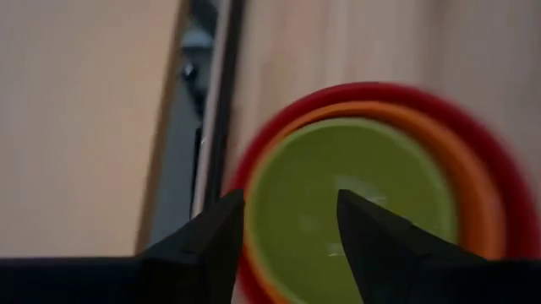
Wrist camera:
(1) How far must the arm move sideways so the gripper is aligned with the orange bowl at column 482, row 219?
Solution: Right: 16.2 centimeters
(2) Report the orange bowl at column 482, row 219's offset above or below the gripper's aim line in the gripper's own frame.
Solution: Down: 7.1 centimeters
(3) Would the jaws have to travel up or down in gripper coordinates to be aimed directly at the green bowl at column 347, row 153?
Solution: Down
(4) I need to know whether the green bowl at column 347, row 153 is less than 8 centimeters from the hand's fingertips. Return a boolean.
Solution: False
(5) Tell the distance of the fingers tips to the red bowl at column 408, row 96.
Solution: Approximately 18.7 centimeters
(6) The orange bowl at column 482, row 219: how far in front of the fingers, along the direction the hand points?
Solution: Approximately 9.5 centimeters
